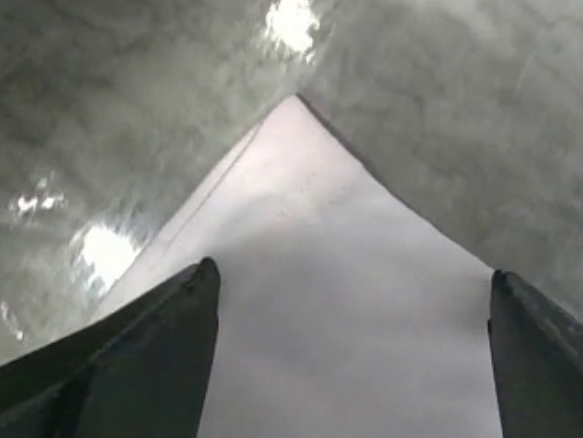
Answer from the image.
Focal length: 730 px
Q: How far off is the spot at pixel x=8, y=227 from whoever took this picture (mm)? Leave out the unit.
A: 161
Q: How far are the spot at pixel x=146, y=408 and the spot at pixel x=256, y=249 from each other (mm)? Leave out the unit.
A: 50
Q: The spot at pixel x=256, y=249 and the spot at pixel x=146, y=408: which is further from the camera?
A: spot at pixel x=256, y=249
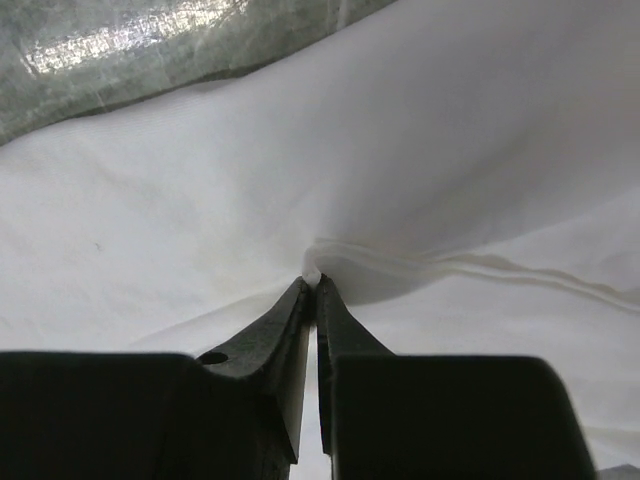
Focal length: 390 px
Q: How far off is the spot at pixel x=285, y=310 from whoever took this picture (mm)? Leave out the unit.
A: 108
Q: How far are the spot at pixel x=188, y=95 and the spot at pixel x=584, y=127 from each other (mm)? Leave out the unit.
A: 124
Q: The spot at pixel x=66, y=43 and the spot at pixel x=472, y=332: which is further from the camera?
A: spot at pixel x=472, y=332
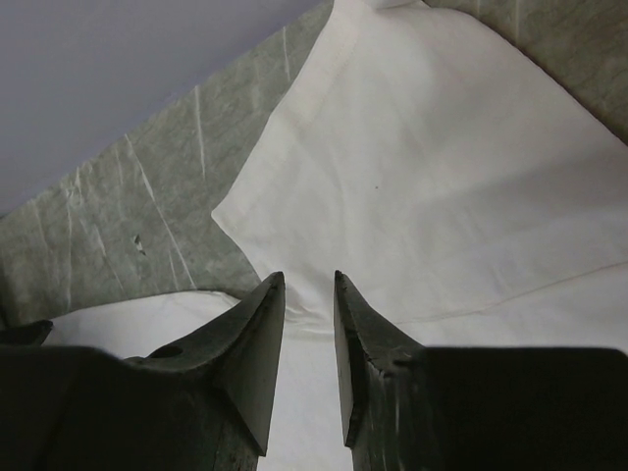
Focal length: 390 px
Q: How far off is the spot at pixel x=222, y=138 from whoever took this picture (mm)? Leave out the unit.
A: 272
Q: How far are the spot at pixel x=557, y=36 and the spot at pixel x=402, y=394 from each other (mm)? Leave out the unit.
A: 189
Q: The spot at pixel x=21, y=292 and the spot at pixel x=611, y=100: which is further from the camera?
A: spot at pixel x=21, y=292
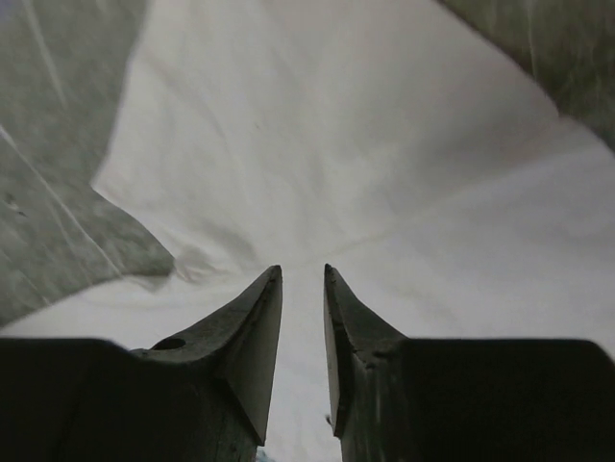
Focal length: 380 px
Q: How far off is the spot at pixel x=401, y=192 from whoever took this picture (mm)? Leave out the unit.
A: 194
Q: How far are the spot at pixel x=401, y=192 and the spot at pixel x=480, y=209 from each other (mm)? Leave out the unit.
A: 40
